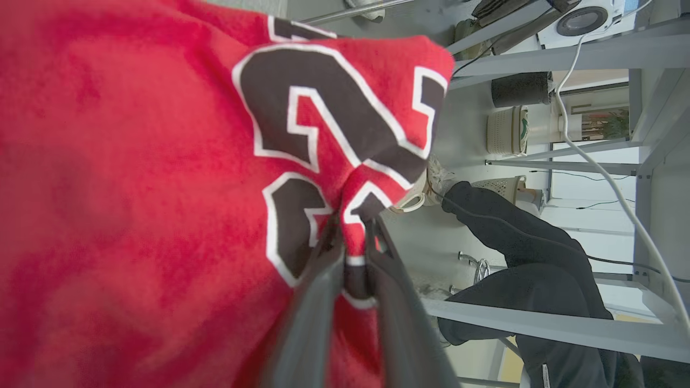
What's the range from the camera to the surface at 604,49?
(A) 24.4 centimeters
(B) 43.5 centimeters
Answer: B
